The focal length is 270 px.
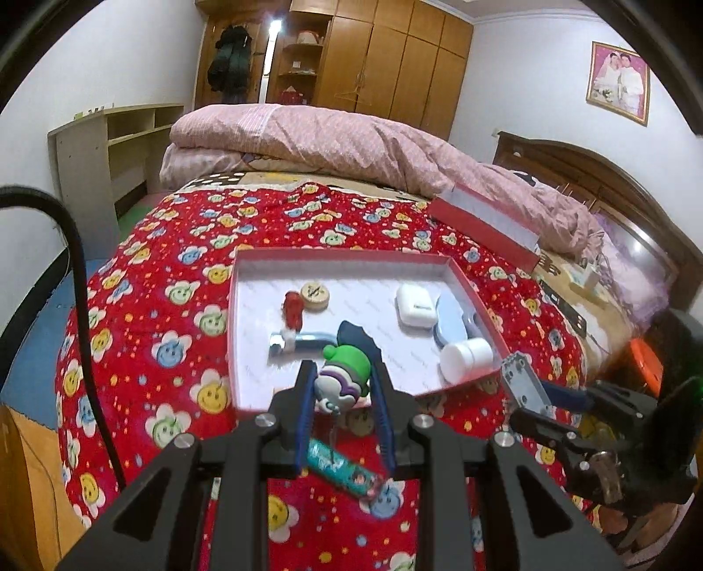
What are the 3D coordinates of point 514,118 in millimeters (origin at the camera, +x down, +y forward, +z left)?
(-1666, 1649, -1597)

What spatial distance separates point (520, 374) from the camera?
16.7 centimetres

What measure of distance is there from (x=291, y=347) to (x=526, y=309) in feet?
1.093

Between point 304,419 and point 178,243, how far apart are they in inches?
13.57

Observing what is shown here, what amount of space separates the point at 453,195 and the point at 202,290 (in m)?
0.658

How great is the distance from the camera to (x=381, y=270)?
0.335m

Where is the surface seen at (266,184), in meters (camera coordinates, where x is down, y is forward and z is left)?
(-0.265, 0.559, 0.169)

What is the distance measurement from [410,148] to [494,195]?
13.03 inches

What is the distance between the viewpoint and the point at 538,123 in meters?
1.408

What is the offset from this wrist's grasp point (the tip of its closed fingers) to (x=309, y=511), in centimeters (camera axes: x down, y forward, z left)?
(12.0, 2.2, 2.2)

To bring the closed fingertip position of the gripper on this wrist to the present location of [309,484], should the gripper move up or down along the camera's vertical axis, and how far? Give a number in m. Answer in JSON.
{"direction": "down", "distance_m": 0.104}

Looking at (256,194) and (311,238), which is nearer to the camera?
(311,238)

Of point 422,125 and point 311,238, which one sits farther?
point 422,125

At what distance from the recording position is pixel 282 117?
0.712m

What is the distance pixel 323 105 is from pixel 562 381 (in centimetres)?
296.3

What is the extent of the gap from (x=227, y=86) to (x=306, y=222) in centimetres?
296.6

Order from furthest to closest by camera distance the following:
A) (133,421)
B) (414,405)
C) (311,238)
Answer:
(311,238) → (133,421) → (414,405)

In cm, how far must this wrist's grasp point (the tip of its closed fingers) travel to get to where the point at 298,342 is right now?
10.7

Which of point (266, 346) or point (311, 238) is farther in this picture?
point (311, 238)

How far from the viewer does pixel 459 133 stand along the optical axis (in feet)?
8.000

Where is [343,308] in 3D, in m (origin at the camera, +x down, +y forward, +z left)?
(0.009, 0.287, -0.004)

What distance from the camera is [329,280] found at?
312mm

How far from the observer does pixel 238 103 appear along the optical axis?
2.225m

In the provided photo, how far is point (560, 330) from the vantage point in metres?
0.347

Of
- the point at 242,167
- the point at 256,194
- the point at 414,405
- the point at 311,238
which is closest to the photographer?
the point at 414,405

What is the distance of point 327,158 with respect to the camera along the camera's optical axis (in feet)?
2.339

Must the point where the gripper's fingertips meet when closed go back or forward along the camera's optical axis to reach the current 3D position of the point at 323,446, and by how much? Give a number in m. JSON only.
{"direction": "forward", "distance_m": 0.052}
